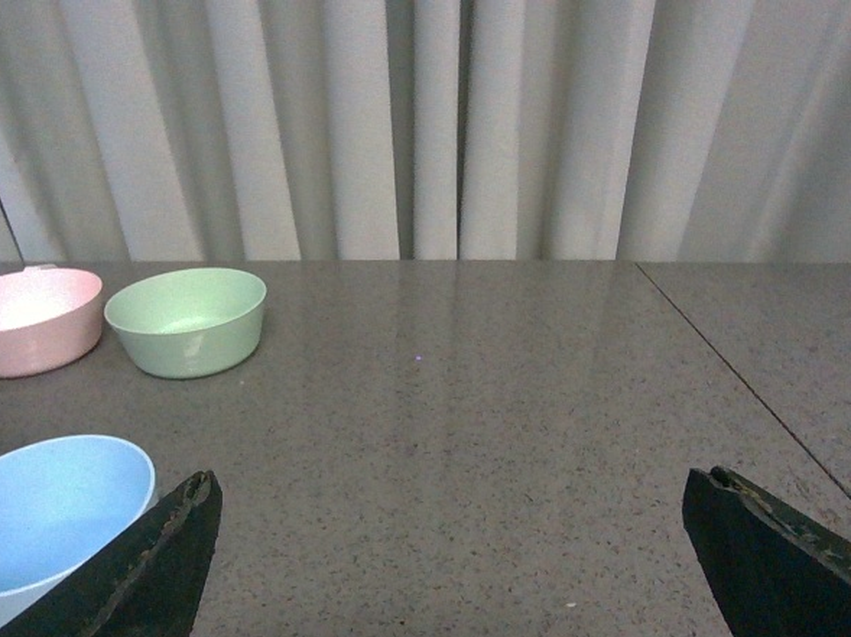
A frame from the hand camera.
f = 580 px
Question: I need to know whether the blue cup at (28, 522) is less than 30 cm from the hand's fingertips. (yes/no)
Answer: Yes.

